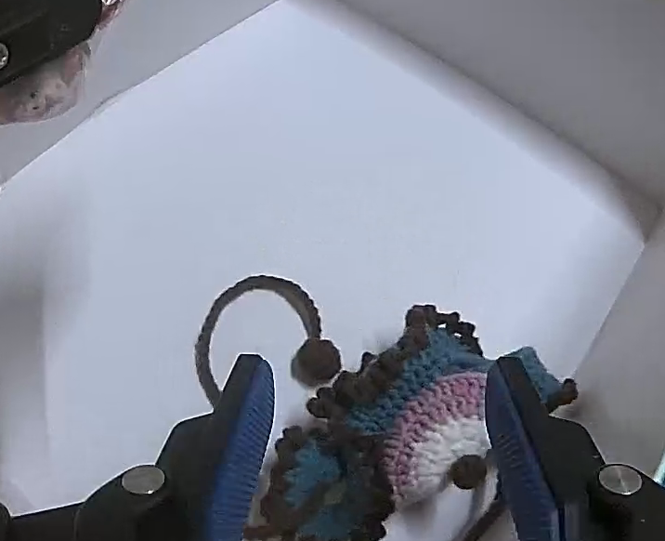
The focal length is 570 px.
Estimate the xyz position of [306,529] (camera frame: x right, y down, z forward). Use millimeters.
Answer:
(-9, 80, 164)

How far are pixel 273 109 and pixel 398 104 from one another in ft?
0.213

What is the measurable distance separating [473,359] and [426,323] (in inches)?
0.83

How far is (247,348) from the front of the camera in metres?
0.218

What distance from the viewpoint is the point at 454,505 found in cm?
19.1

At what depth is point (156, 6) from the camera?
25.3 cm

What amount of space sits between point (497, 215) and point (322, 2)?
174 millimetres

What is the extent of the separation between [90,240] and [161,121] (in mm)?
73

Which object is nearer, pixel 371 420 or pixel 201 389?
pixel 371 420

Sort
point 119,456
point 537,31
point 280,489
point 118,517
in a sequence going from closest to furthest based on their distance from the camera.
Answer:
point 118,517, point 280,489, point 119,456, point 537,31

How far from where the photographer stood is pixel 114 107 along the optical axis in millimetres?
273

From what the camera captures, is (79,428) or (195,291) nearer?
(79,428)

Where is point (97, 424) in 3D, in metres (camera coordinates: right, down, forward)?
(-0.090, 0.059, 0.201)

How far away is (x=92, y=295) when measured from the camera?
0.224 meters

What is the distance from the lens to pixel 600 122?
0.847 feet

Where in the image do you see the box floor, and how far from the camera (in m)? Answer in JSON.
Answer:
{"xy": [282, 189], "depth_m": 0.256}

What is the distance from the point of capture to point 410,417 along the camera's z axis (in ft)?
0.576

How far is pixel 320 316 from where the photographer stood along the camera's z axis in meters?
0.227
